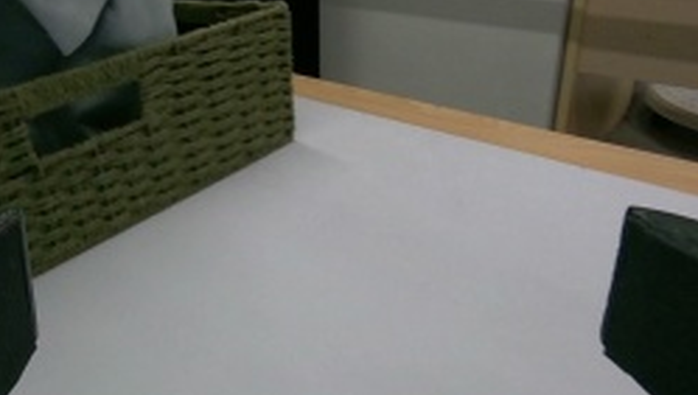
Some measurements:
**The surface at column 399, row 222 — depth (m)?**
0.414 m

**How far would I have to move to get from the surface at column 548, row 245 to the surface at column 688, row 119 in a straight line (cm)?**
169.3 cm

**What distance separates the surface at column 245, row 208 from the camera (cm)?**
43.5 cm

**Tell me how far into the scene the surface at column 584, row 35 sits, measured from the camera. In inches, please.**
59.5 in

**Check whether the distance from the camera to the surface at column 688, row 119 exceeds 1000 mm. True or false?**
true

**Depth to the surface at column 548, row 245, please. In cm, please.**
39.1 cm

